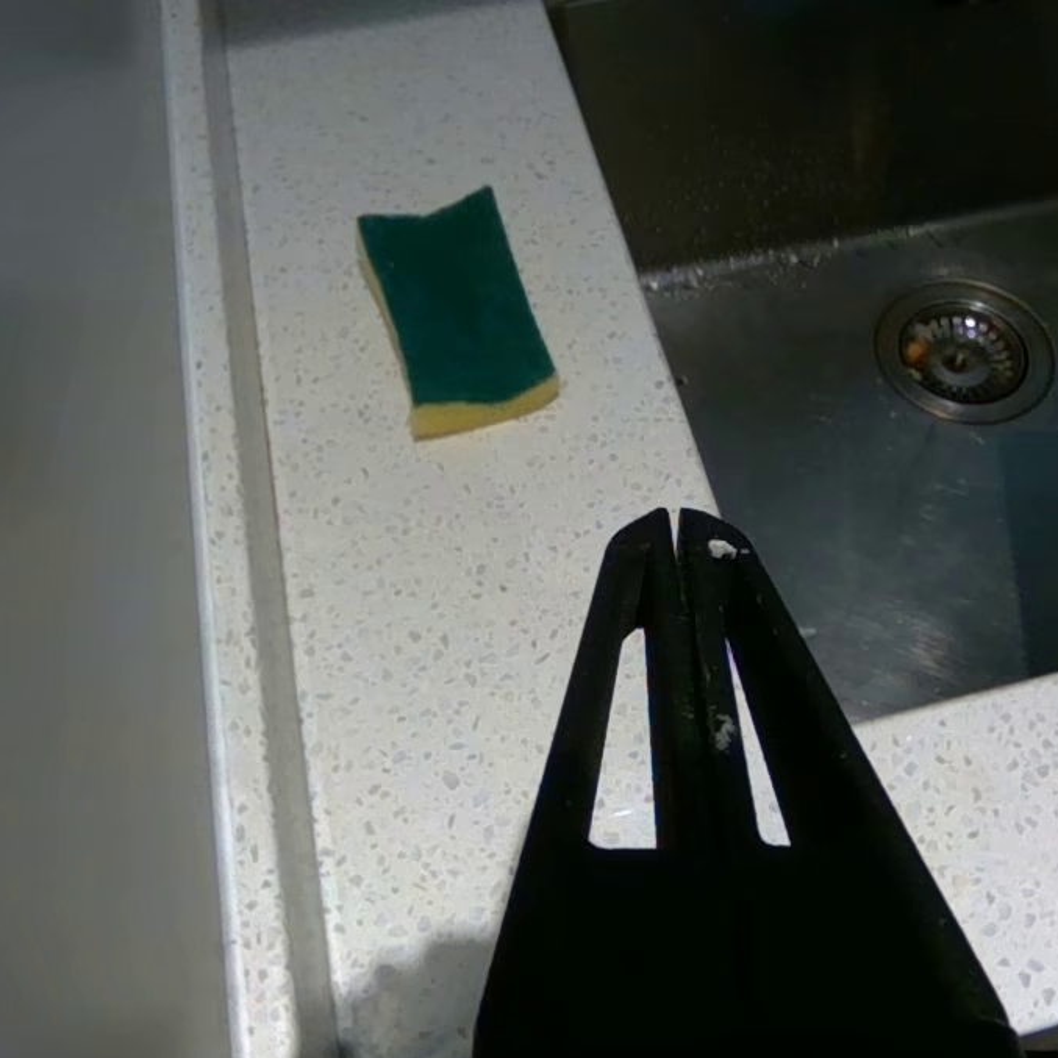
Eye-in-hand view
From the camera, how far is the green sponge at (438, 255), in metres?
I'd estimate 0.366m.
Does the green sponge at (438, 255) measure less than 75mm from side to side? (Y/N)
Y
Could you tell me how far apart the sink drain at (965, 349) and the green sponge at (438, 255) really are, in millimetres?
436mm
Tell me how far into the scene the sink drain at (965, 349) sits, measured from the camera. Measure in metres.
About 0.678m.
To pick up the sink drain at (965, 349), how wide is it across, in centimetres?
Something like 11.7cm.
